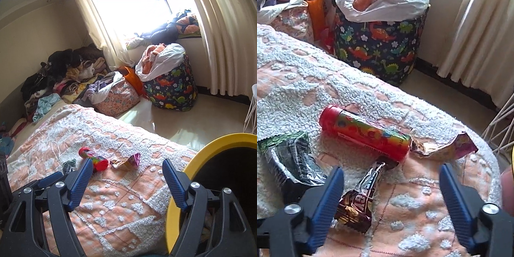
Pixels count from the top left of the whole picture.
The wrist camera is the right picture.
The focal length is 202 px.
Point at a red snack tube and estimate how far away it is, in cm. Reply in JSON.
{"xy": [365, 135], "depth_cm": 19.0}
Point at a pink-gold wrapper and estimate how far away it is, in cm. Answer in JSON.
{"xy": [442, 148], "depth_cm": 22.1}
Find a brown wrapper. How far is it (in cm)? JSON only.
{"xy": [360, 202], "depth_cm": 15.0}
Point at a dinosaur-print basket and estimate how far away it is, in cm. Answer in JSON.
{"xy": [383, 45], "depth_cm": 99.6}
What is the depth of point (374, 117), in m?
0.249
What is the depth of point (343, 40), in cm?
107.0
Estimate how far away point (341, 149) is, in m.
0.198
